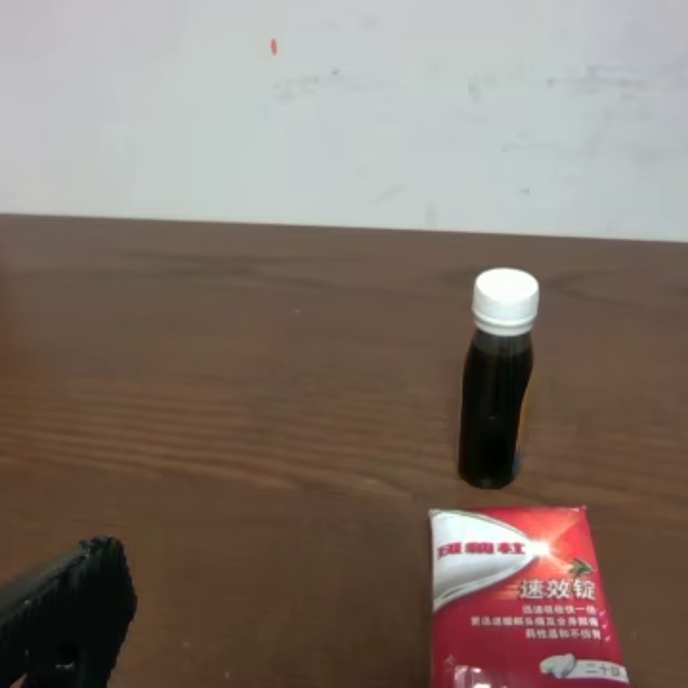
> In a per-half count of items, which half's total, right or left, does the white cap at (507,287) not add to?
left
> If this photo were turned upside down, which would then appear lower in it: the white cap at (507,287) or the red packet at (524,629)?
the white cap
> If the image is split into two equal columns numbered 0 and 1 from the left, which holds the white cap at (507,287), column 1 or column 0?
column 1
